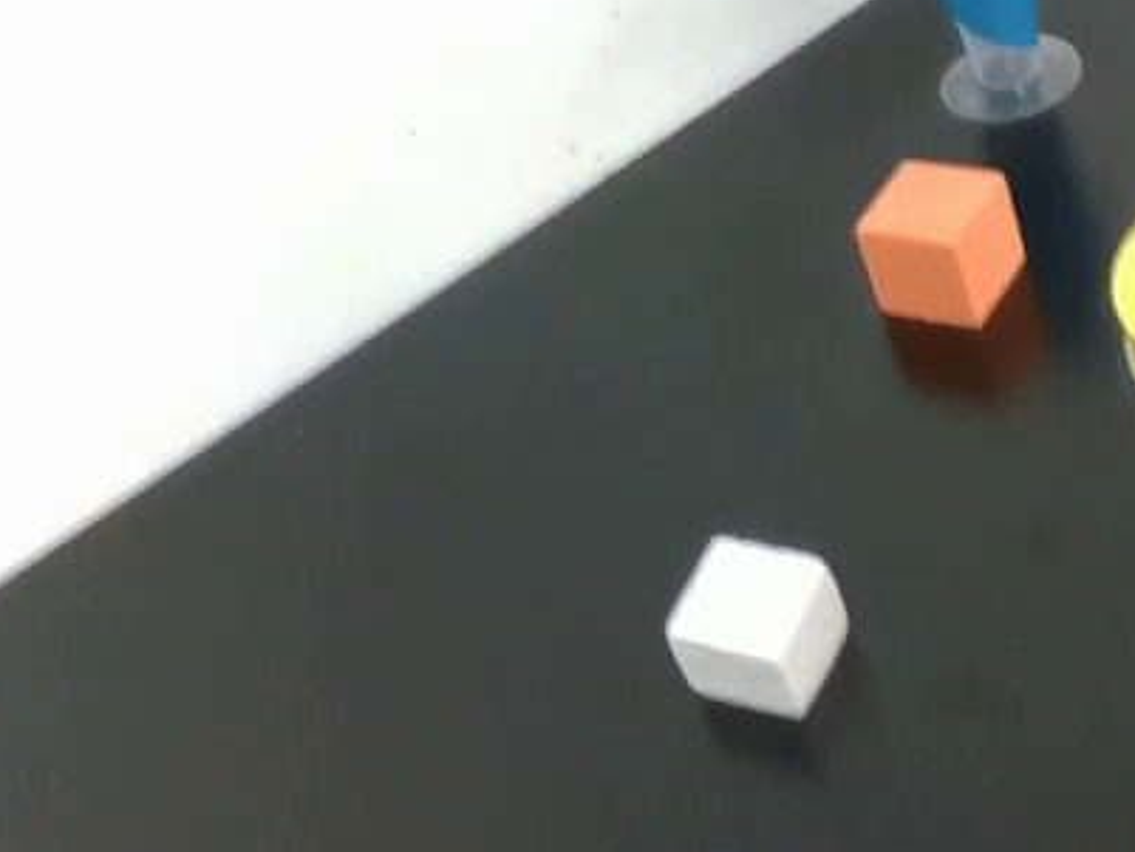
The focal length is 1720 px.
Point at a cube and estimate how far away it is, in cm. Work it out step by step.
Location: (757, 632)
Edges: (681, 600), (839, 653)
Size in the image = sqrt((839 - 681)^2 + (653 - 600)^2) = 167 px
Real size ≈ 4.4 cm
Depth = focal length * real size / size in the image = 1720 * 4.4 / 167 = 45.3 cm
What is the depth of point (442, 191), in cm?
63.9
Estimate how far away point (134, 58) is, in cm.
55.6
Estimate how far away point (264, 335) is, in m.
0.623
